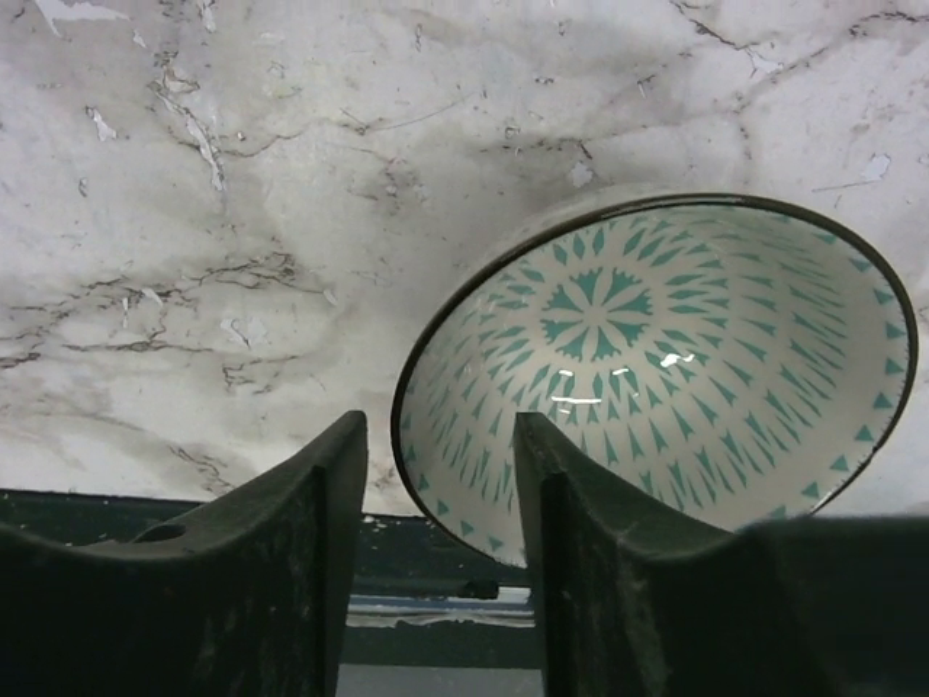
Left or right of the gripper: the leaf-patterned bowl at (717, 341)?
right
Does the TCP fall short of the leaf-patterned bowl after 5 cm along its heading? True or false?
false
